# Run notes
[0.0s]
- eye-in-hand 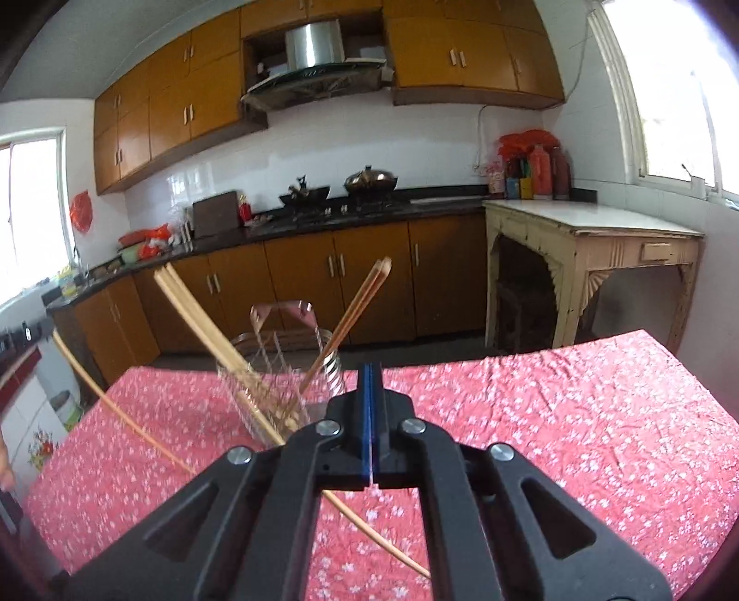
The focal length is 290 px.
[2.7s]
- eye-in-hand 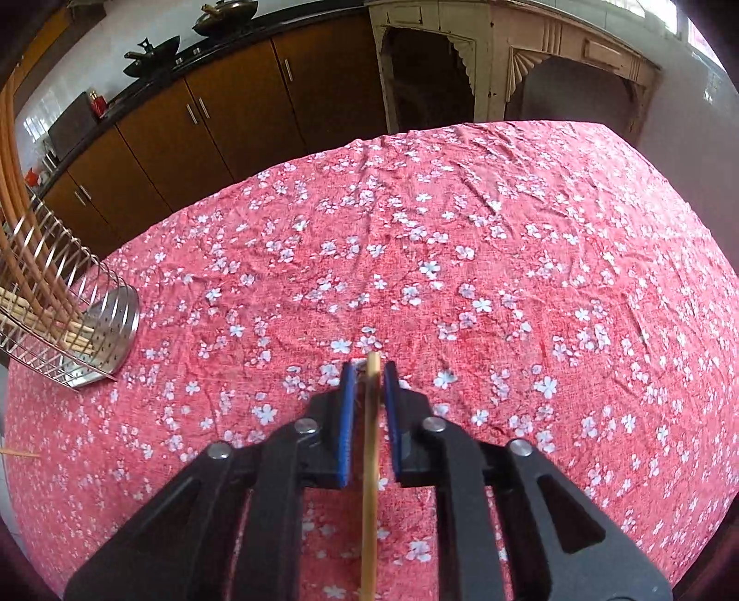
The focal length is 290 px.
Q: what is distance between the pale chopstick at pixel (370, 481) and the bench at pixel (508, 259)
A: Close to 14 centimeters.
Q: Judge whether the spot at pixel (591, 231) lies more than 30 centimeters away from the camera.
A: No
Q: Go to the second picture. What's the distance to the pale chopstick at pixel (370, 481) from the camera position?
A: The pale chopstick at pixel (370, 481) sits about 10 centimeters away.
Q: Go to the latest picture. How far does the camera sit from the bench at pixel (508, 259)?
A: 16 centimeters or so.
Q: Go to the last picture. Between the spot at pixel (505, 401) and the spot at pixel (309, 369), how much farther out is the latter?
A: The spot at pixel (309, 369) sits 2 centimeters further back.
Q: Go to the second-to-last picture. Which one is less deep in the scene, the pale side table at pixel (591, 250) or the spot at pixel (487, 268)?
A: The pale side table at pixel (591, 250), it seems.
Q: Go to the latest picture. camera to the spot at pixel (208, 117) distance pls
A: I'd say 85 centimeters.
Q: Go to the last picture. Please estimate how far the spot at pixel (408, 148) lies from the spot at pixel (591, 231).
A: roughly 17 centimeters
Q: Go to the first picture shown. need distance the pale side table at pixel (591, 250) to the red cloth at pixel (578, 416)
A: The distance is about 49 centimeters.
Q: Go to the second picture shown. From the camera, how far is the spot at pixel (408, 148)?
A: The spot at pixel (408, 148) sits about 23 centimeters away.
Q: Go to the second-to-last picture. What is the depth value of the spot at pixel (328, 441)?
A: Around 7 centimeters.
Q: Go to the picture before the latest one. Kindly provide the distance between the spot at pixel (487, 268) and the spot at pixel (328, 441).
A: Just about 144 centimeters.
